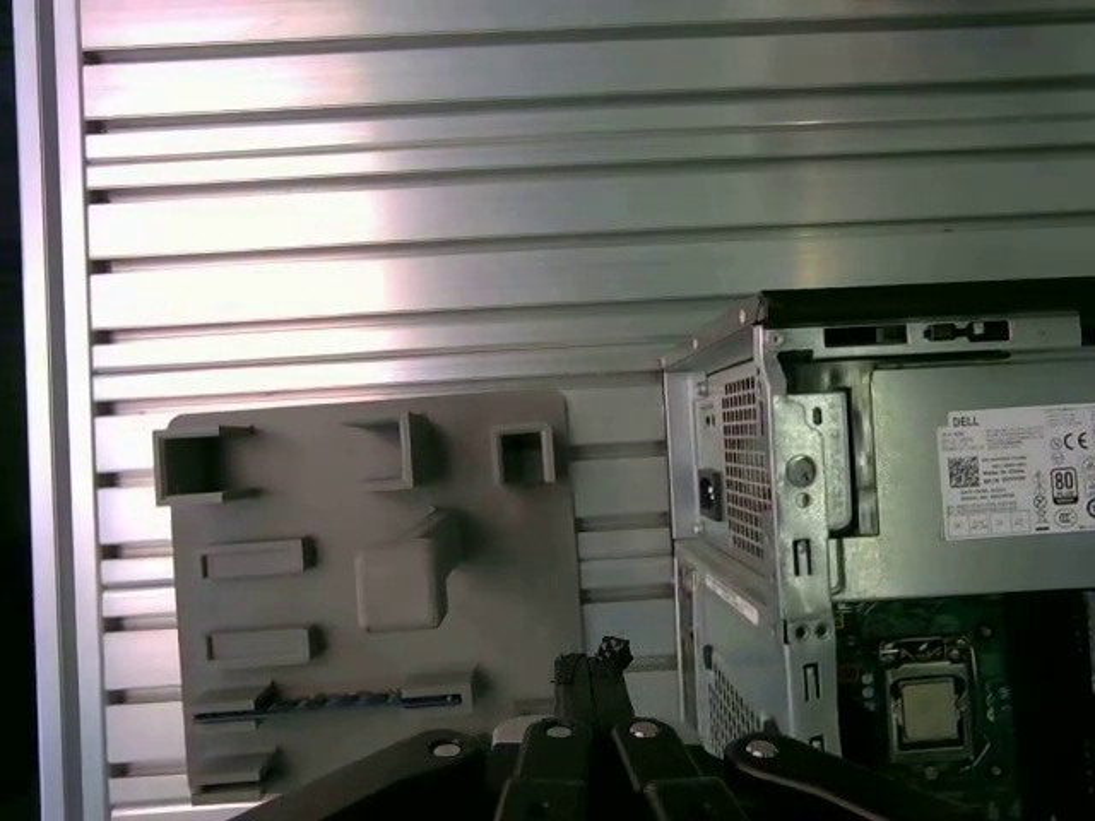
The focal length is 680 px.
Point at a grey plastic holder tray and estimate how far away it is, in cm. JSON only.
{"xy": [378, 551], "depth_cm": 23.1}
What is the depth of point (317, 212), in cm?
37.8
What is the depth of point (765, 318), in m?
0.21
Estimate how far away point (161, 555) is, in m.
0.37
